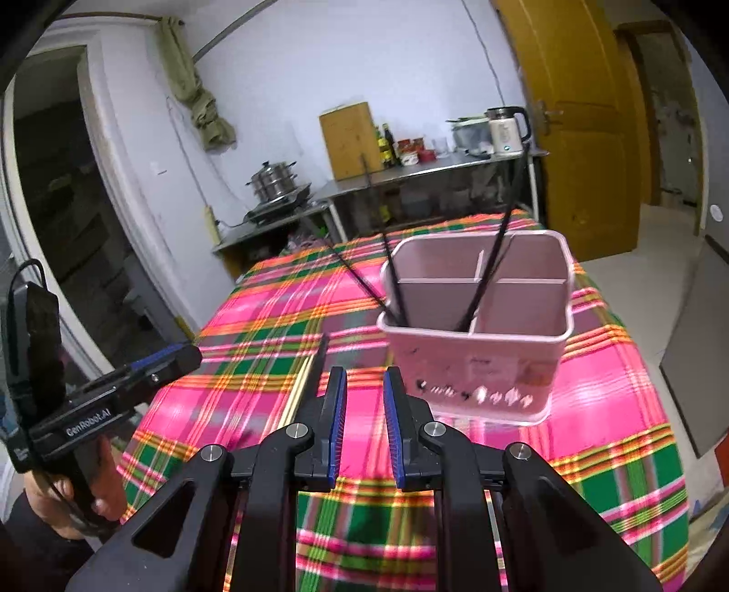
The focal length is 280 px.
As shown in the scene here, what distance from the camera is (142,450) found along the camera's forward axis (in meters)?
0.305

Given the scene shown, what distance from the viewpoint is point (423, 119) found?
133.3 cm

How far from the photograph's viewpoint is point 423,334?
7.66 inches

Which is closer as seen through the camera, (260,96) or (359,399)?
(359,399)

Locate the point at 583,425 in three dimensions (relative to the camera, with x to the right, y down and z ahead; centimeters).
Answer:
(19.6, 10.6, 17.4)

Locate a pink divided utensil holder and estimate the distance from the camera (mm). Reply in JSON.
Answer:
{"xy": [479, 364], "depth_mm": 191}

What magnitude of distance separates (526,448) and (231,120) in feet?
6.696

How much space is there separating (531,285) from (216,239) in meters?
1.613

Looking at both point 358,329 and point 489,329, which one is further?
point 358,329

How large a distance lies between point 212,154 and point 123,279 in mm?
1747

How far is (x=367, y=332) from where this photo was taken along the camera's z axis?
385 mm

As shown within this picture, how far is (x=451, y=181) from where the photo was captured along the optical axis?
1.449 meters

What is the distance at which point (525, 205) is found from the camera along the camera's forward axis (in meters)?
1.300

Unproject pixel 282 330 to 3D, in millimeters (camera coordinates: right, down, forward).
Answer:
(-132, 41, 454)

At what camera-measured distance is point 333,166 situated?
1540mm

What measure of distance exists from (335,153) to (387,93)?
19.40 inches

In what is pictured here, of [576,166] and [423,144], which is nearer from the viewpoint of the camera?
[576,166]

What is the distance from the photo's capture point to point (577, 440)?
16.7cm
